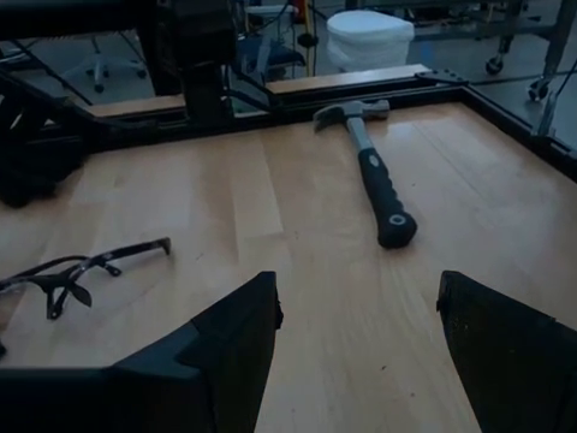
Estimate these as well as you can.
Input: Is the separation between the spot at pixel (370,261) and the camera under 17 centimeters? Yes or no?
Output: no
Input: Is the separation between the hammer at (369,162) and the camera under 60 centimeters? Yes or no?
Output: yes
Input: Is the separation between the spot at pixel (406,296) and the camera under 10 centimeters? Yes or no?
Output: no
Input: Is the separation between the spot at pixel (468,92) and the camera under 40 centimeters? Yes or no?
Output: no
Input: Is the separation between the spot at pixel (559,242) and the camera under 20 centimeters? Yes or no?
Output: no
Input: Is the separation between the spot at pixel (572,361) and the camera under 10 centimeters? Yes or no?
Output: yes
